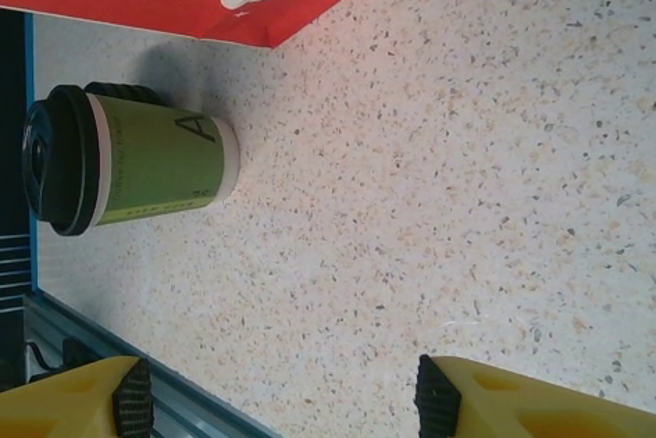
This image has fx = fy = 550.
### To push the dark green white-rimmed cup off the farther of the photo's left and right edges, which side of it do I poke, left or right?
left

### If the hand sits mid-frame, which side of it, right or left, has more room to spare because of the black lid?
right

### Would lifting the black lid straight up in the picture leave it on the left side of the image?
yes

